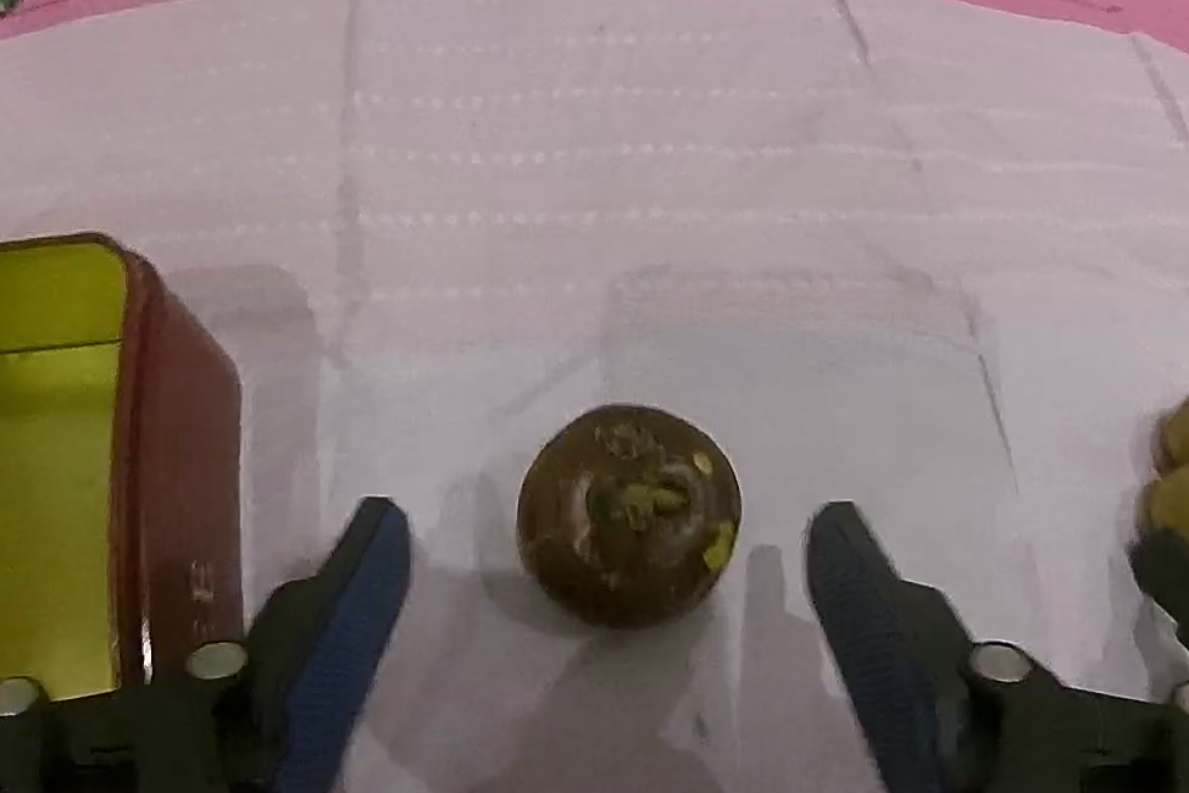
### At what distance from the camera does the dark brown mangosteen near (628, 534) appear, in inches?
Roughly 4.9 in.

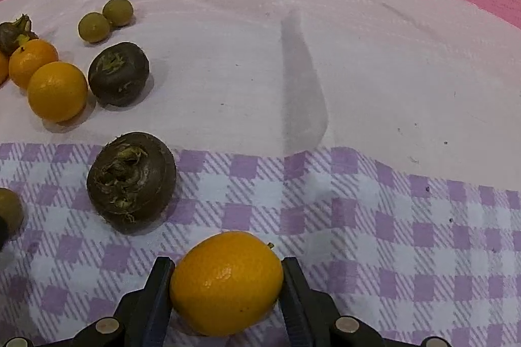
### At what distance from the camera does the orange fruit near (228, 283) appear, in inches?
Roughly 3.7 in.

